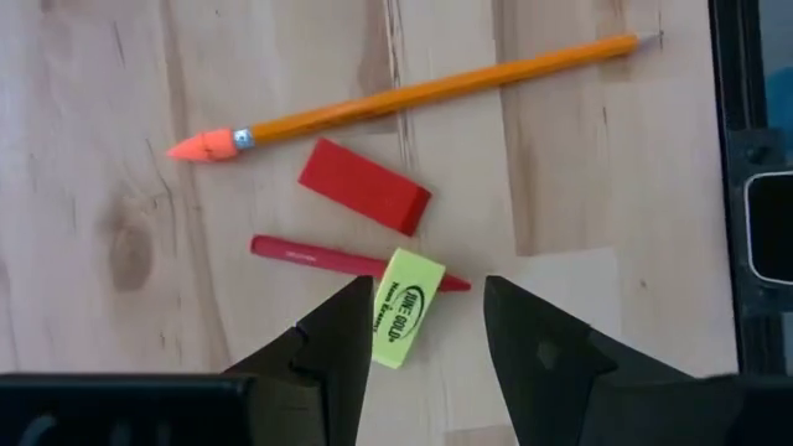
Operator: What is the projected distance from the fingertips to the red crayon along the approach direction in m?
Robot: 0.049
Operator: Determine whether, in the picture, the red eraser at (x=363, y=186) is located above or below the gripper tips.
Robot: above
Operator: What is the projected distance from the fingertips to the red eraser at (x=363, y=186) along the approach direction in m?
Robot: 0.058
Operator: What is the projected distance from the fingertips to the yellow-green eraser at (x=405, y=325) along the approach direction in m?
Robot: 0.035
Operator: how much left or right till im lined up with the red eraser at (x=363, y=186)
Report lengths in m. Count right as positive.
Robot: -0.024
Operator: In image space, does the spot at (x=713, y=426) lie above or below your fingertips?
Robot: below
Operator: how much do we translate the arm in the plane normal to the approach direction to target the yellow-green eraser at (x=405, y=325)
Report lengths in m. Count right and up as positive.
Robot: (-0.008, -0.033)
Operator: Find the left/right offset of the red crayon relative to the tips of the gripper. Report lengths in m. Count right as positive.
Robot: -0.046
